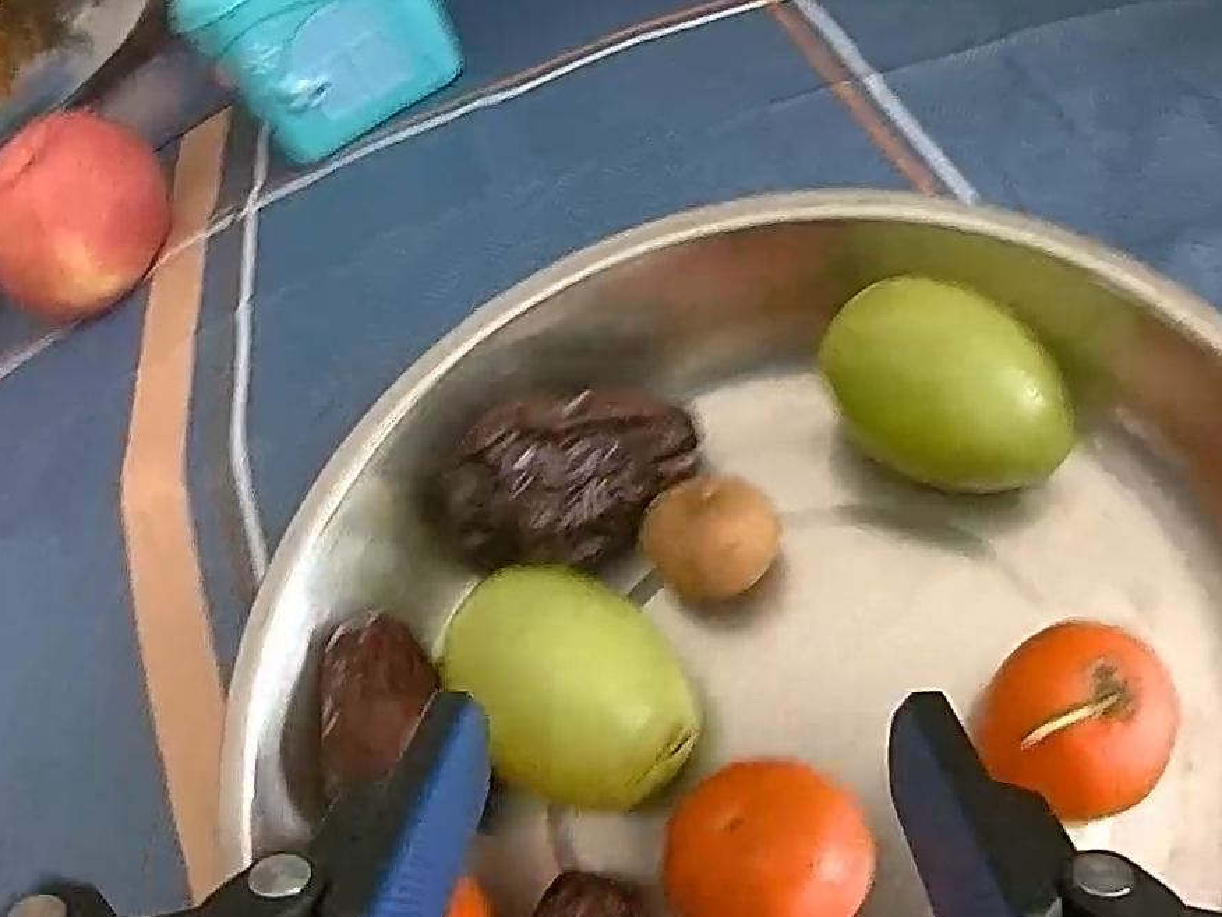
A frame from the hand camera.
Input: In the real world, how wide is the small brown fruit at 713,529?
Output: 25 millimeters
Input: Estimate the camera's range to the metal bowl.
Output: 151 millimeters
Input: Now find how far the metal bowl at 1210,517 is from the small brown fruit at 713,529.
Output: 102 millimeters
